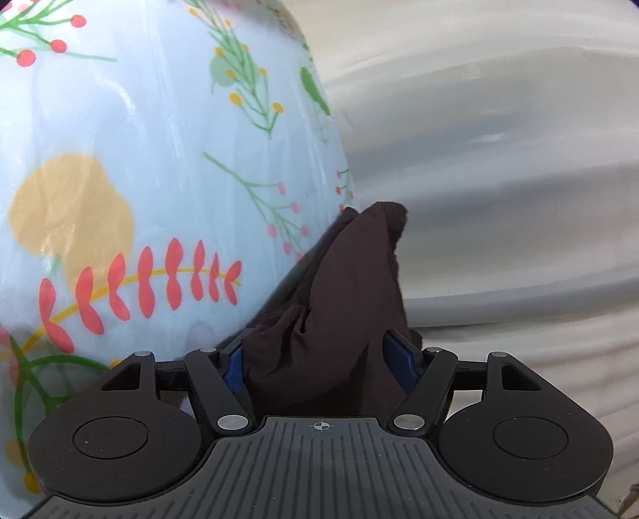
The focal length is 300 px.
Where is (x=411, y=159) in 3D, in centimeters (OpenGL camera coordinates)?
(14.7, 16.9, -44.4)

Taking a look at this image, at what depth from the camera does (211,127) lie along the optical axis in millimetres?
178

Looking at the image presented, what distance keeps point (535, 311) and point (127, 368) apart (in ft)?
1.895

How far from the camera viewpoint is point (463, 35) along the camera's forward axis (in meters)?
0.323

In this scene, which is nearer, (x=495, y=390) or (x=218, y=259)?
(x=495, y=390)

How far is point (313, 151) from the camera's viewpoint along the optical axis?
0.329 metres

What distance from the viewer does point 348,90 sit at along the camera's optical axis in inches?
16.99

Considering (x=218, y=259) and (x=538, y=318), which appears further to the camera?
(x=538, y=318)

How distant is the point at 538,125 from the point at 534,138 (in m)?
0.023

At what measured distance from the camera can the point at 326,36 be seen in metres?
0.404

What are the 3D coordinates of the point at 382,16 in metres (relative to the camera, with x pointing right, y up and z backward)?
(0.103, 0.409, -0.357)

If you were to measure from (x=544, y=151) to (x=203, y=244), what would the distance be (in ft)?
1.609

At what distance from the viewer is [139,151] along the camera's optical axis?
4.85 inches

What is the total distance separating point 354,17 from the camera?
0.372 metres

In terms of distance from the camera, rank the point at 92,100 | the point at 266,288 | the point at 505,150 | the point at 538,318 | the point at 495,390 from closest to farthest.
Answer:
1. the point at 495,390
2. the point at 92,100
3. the point at 266,288
4. the point at 505,150
5. the point at 538,318

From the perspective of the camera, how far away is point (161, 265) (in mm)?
130

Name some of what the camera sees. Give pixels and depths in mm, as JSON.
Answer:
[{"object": "light blue floral sheet", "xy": [160, 159], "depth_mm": 136}, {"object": "white curtain", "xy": [499, 139], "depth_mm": 374}]

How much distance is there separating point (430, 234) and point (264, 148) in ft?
1.116
